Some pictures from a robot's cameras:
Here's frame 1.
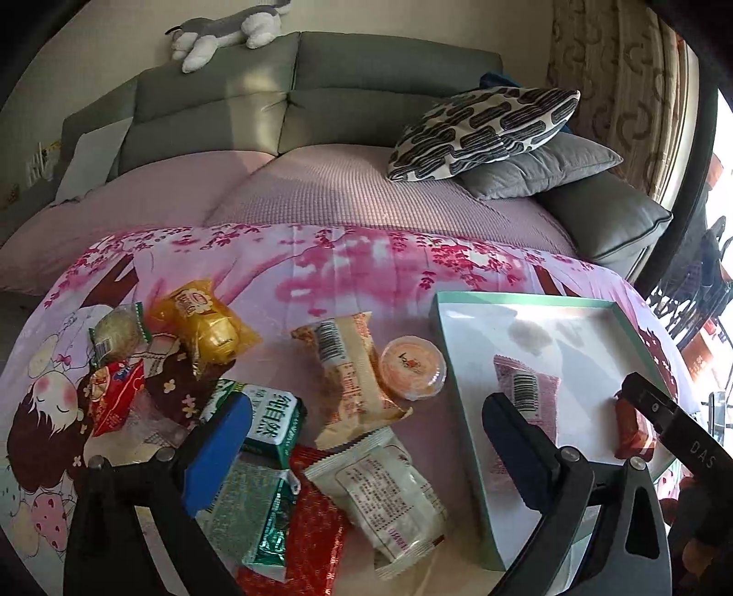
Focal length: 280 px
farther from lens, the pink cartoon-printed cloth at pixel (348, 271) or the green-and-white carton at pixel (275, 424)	the pink cartoon-printed cloth
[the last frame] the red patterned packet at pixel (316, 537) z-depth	0.124 metres
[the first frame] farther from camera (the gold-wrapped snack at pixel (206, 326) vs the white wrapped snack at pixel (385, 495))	the gold-wrapped snack
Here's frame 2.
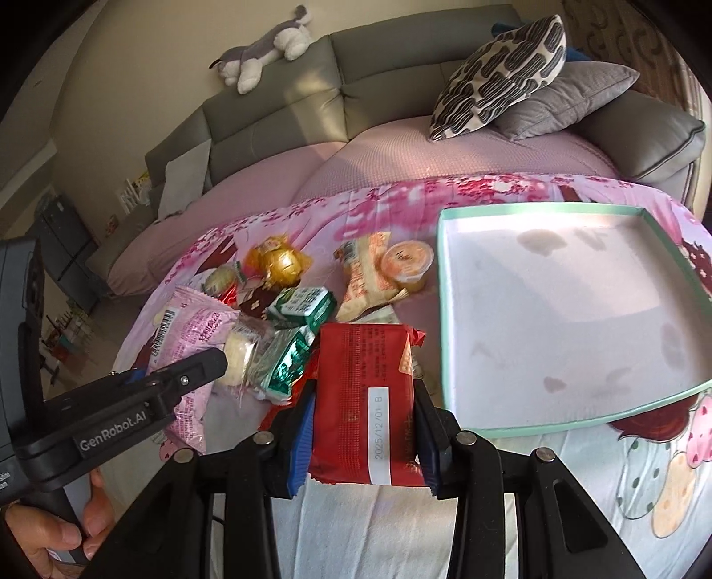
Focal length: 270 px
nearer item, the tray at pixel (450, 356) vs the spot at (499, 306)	the tray at pixel (450, 356)
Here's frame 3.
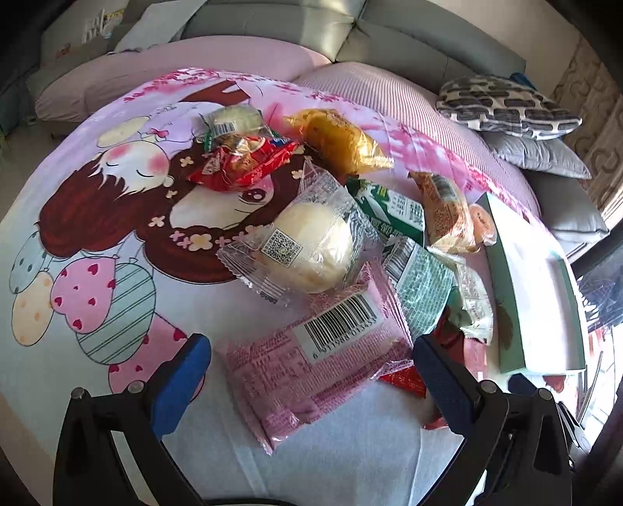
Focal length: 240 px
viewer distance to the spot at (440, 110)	0.420 metres
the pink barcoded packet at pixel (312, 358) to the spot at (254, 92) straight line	0.347 metres
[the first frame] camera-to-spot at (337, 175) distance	0.484 metres
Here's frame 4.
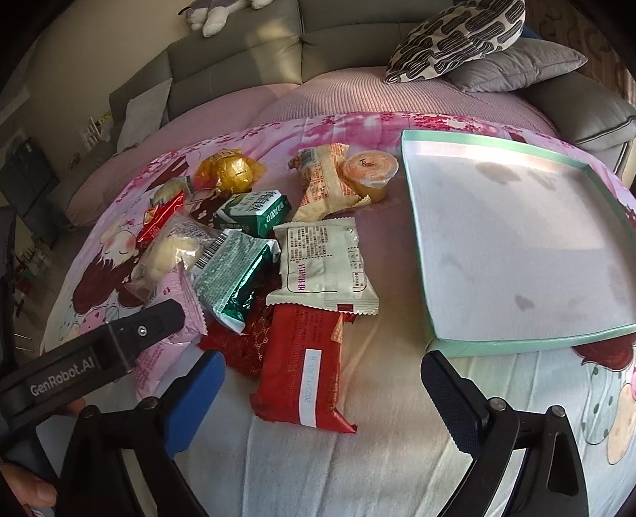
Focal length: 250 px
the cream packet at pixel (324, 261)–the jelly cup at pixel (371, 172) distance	0.092 metres
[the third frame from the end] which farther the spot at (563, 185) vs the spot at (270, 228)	the spot at (270, 228)
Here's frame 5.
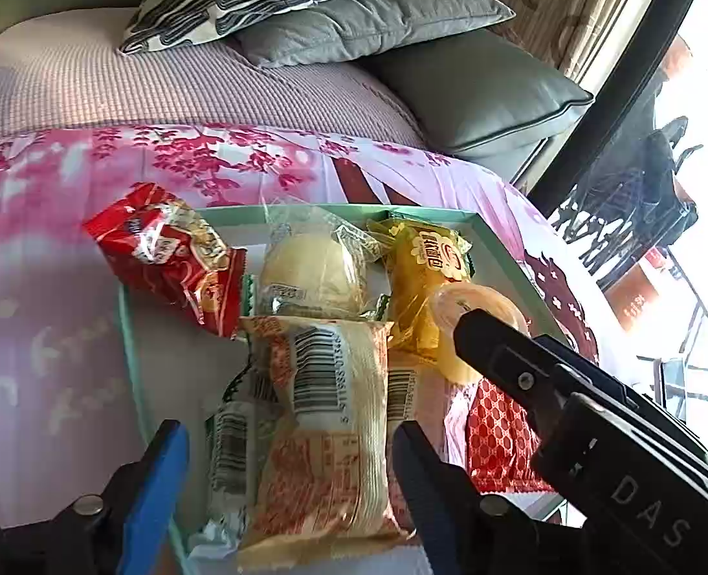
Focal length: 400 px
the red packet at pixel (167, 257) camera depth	0.162 metres
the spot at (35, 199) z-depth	0.202 metres
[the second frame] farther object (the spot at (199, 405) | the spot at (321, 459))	the spot at (199, 405)
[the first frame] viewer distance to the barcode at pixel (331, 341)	0.188 metres
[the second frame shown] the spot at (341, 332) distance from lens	0.117 metres
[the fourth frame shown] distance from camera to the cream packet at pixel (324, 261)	0.151 metres
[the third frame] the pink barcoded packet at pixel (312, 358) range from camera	0.098 metres
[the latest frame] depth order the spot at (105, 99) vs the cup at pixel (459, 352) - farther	the spot at (105, 99)
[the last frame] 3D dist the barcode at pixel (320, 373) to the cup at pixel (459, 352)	0.049 metres
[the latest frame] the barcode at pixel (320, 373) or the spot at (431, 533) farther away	the barcode at pixel (320, 373)
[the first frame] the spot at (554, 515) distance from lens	0.042 metres
